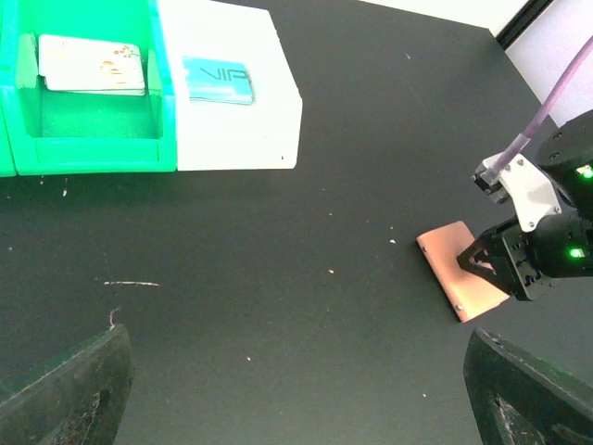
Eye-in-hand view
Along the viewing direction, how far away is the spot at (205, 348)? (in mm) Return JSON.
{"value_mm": 295}
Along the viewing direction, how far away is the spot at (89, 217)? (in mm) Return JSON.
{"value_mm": 311}
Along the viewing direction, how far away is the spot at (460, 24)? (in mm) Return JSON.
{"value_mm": 757}
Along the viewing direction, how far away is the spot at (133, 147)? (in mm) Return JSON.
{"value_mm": 307}
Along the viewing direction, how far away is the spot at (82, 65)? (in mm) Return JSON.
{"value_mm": 359}
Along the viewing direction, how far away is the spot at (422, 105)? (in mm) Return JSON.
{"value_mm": 564}
